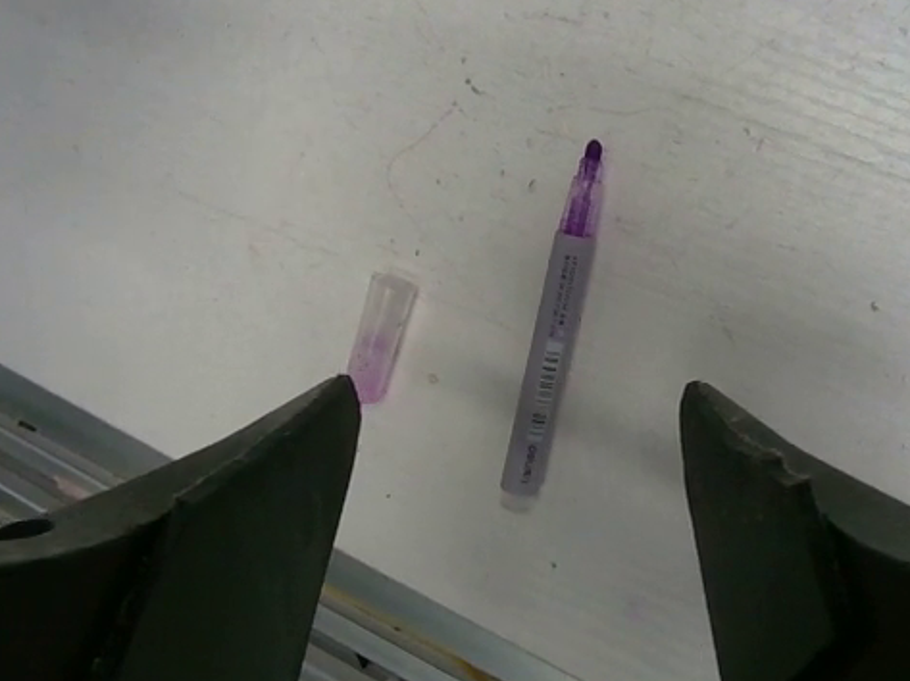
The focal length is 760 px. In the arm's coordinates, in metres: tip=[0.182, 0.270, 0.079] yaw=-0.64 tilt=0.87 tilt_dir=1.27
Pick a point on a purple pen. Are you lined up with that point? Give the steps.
Purple pen: pixel (572, 256)
Spot straight below the gripper: (611, 358)
Error right in the image ≈ -0.009 m
Error up in the image ≈ 0.028 m
Image right, in the arm's axes = (cos(yaw), sin(yaw)) = (cos(-0.64), sin(-0.64)) = (0.802, -0.597)
Image up, in the arm's axes = (-sin(yaw), cos(yaw)) = (0.597, 0.802)
Move = error right * image right + error up * image up = -0.009 * (0.802, -0.597) + 0.028 * (0.597, 0.802) = (0.009, 0.028) m
New position = tip + move = (0.182, 0.270) + (0.009, 0.028) = (0.191, 0.298) m
Length of the move = sqrt(0.009^2 + 0.028^2) = 0.029 m
Lined up (within 0.02 m)? 0.029 >= 0.02, so no
